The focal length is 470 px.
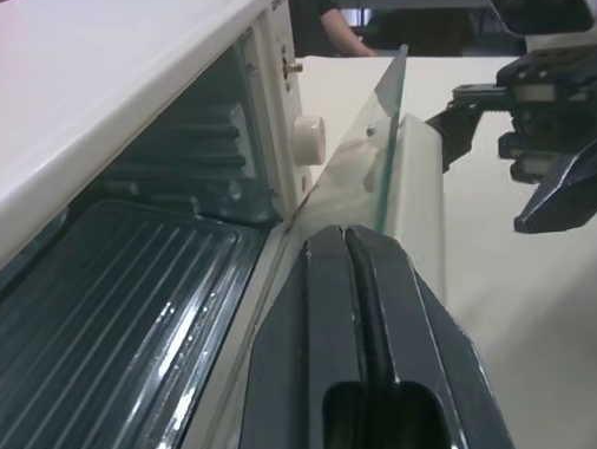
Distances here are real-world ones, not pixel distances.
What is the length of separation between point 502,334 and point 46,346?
0.29 meters

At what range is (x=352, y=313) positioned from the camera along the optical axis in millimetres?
66

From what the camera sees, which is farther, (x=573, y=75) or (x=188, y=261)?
(x=188, y=261)

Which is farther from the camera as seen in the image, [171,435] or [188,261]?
[188,261]

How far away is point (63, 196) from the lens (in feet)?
0.46

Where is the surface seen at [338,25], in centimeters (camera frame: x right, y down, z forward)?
(9.4, -47.3, 108.5)

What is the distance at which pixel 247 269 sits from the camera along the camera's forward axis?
0.32 metres

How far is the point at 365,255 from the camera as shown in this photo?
0.08 m

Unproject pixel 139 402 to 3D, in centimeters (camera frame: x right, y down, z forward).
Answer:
(-8.2, 9.2, 24.4)

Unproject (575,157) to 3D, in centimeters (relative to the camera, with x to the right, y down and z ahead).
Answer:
(10.8, -2.6, 17.6)

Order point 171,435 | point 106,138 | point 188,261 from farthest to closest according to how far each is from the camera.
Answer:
point 188,261
point 171,435
point 106,138

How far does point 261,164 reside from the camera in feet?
1.09

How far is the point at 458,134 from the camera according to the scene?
267 mm

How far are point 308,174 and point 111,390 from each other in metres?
0.21

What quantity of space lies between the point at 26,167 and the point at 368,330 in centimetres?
12.0

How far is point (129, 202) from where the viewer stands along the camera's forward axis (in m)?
0.38

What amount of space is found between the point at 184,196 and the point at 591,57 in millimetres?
286

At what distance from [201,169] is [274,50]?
11.0 cm

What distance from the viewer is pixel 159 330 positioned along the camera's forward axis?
0.927ft

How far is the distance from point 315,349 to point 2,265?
10.1 centimetres

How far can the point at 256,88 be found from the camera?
29.2 centimetres

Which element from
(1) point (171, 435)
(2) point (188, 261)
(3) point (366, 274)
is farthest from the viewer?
(2) point (188, 261)

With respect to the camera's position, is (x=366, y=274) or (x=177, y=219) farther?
(x=177, y=219)
